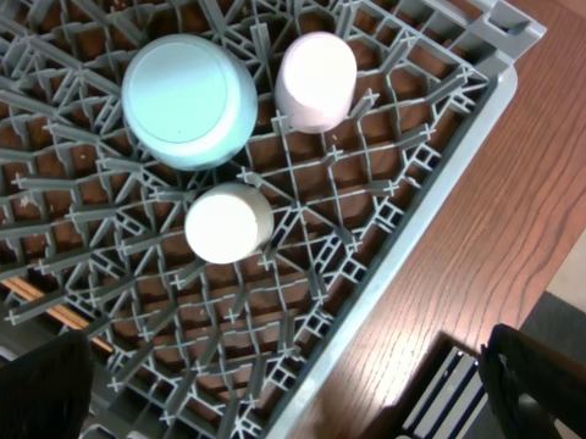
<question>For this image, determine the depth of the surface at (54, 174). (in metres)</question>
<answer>roughly 0.414 m</answer>
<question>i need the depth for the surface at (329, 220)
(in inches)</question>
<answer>roughly 16.1 in</answer>
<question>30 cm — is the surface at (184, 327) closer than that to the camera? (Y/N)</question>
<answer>N</answer>
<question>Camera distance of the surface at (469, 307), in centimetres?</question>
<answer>roughly 42.6 cm</answer>
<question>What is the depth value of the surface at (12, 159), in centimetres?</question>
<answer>roughly 40.2 cm</answer>
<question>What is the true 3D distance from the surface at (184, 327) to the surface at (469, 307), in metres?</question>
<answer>roughly 0.304 m</answer>
